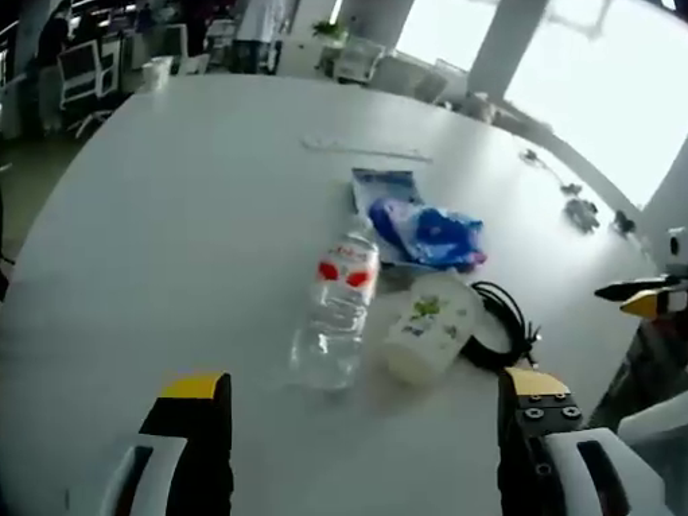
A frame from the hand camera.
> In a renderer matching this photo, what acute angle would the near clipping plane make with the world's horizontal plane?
46 deg.
